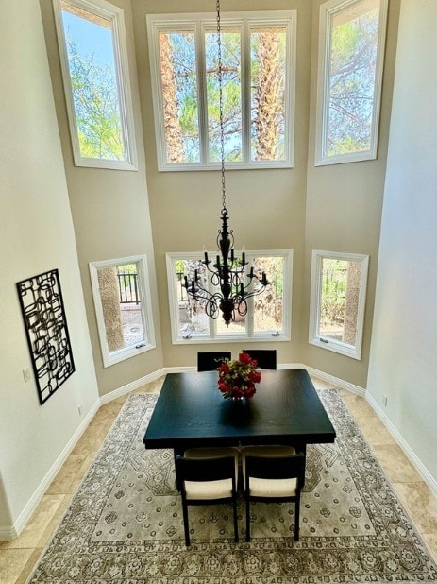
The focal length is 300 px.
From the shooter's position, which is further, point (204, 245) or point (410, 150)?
point (204, 245)

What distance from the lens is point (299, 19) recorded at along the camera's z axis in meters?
4.15

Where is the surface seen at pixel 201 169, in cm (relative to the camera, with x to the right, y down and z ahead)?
(-26, -198, 475)

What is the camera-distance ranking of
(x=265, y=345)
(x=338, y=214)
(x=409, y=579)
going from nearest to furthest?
(x=409, y=579) < (x=338, y=214) < (x=265, y=345)

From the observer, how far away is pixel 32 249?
335 centimetres

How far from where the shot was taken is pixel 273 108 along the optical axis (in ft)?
15.0

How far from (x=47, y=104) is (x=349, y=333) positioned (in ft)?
17.3

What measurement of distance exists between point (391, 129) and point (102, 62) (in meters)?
4.09

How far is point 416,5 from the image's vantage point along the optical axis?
3027 millimetres

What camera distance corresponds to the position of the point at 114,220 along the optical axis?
4536 millimetres

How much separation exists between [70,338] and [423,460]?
447 cm

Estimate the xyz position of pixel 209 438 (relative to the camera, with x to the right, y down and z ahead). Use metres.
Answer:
(-0.08, 1.36, 2.90)

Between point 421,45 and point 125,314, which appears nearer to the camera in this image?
point 421,45

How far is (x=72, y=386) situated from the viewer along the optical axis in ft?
13.7

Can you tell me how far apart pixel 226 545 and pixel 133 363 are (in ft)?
10.0

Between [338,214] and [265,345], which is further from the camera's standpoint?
[265,345]

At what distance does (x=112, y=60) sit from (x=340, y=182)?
12.4 ft

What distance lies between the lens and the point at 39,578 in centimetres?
272

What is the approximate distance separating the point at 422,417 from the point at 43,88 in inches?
228

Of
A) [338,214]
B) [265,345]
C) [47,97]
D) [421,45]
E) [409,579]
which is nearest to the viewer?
[409,579]

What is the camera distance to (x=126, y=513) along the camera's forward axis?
3.23 metres

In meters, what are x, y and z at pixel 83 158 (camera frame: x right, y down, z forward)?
(-1.84, -1.84, 4.11)

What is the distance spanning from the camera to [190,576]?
104 inches
